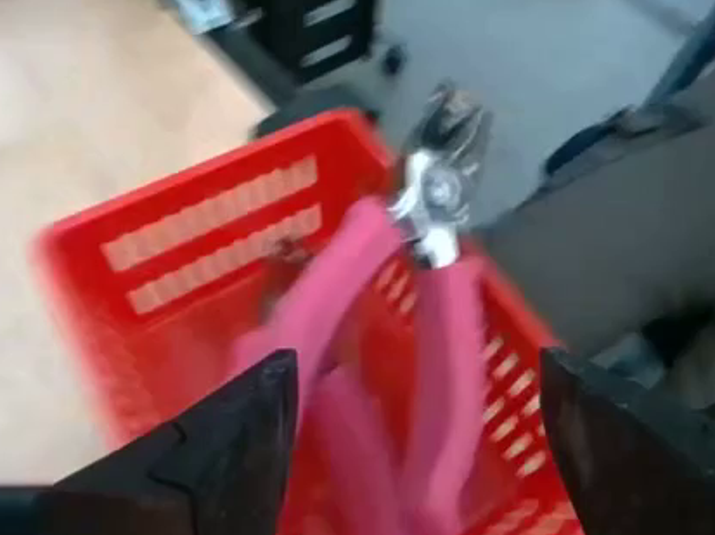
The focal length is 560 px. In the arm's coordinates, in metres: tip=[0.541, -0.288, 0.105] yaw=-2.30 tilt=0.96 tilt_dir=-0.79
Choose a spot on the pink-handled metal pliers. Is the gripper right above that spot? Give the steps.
Pink-handled metal pliers: pixel (399, 496)
Spot straight below the gripper: (386, 449)
Error right in the image ≈ 0.003 m
Error up in the image ≈ -0.012 m
Image right, in the arm's axes = (cos(yaw), sin(yaw)) = (cos(-2.30), sin(-2.30)) = (-0.666, -0.746)
Image up, in the arm's axes = (-sin(yaw), cos(yaw)) = (0.746, -0.666)
Move = error right × image right + error up × image up = 0.003 × (-0.666, -0.746) + (-0.012) × (0.746, -0.666) = (-0.011, 0.006) m
Target = tip + move = (0.541, -0.288) + (-0.011, 0.006) = (0.530, -0.282) m
Length of the move = √((-0.011)² + 0.006²) = 0.013 m
Lined up (within 0.02 m)? 0.013 < 0.02, so yes
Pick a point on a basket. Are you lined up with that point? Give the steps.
Basket: pixel (156, 265)
Spot straight below the gripper: (386, 449)
Error right in the image ≈ -0.071 m
Error up in the image ≈ 0.054 m
Image right, in the arm's axes = (cos(yaw), sin(yaw)) = (cos(-2.30), sin(-2.30)) = (-0.666, -0.746)
Image up, in the arm's axes = (-sin(yaw), cos(yaw)) = (0.746, -0.666)
Move = error right × image right + error up × image up = -0.071 × (-0.666, -0.746) + 0.054 × (0.746, -0.666) = (0.088, 0.017) m
Target = tip + move = (0.541, -0.288) + (0.088, 0.017) = (0.629, -0.271) m
Length of the move = √(0.088² + 0.017²) = 0.090 m
Lined up (within 0.02 m)? 0.090 ≥ 0.02, so no
